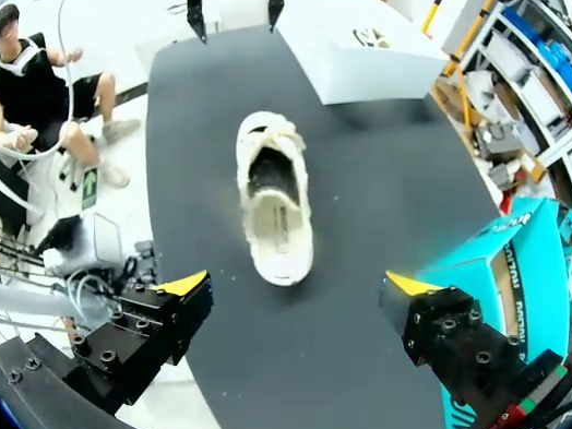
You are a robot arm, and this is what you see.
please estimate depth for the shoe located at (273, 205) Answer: 12 in, roughly.
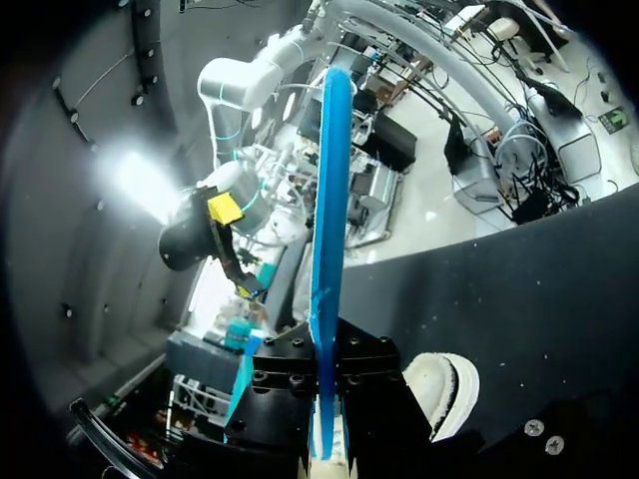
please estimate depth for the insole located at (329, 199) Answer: 3 in, roughly.
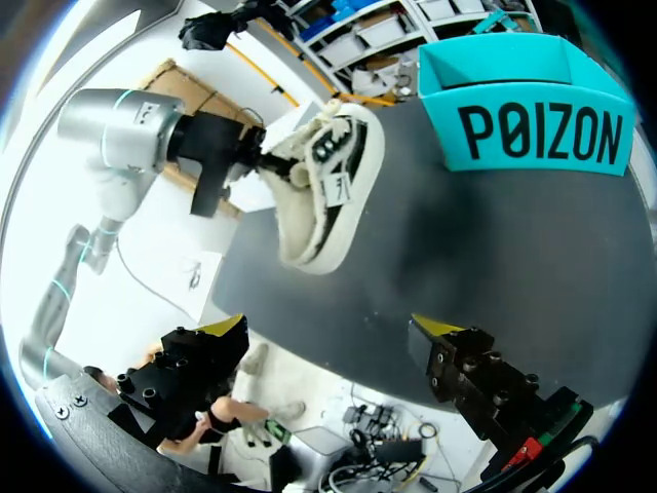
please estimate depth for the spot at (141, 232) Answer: 43 in, roughly.
